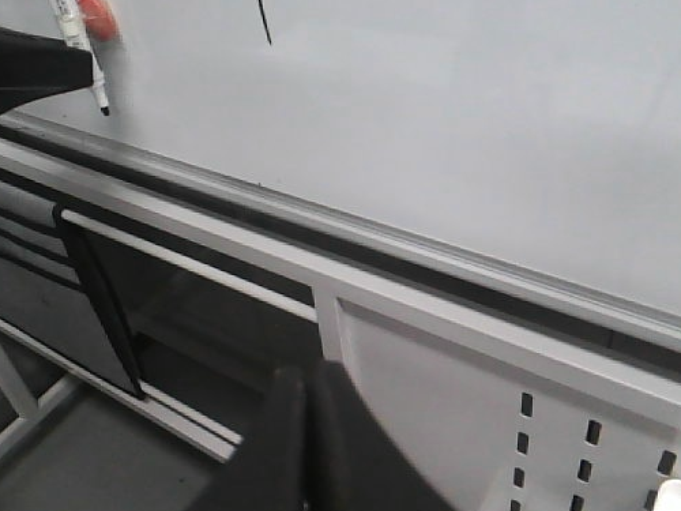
[request] Estimate the camera's range to the surface at x=165, y=409. Give it in meters. No need to be exact.
[reply] The camera is 0.80 m from the surface at x=165, y=409.
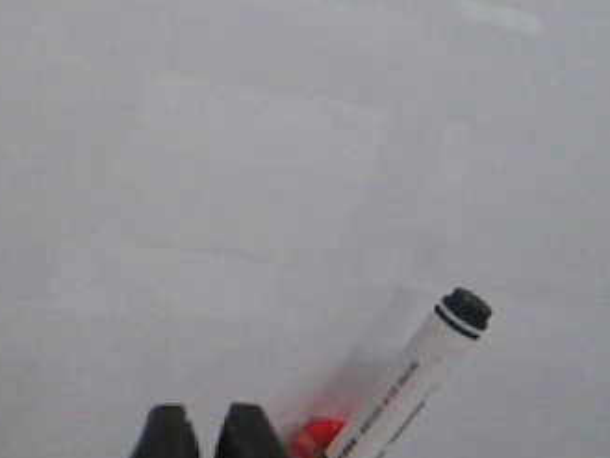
[request] Estimate the camera's range to the surface at x=460, y=455. Give it in meters. No need to be exact.
[reply] The camera is 0.33 m from the surface at x=460, y=455.
